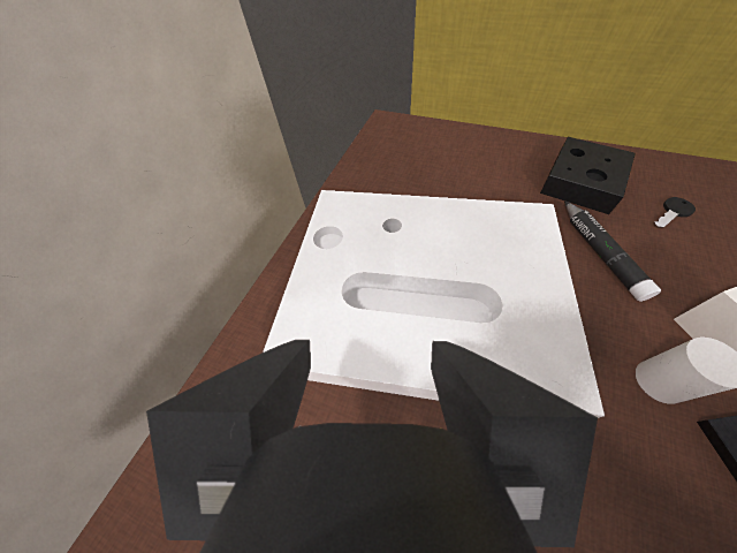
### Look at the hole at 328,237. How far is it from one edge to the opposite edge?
Approximately 2.7 centimetres

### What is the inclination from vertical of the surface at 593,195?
Approximately 1°

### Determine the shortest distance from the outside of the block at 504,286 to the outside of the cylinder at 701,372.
Approximately 4.3 centimetres

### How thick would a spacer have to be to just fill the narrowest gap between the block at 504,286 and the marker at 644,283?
Approximately 2.3 centimetres

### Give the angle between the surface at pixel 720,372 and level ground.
Approximately 0°

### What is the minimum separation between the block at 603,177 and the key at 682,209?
Approximately 3.6 centimetres

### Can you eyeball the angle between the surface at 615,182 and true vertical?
Approximately 90°

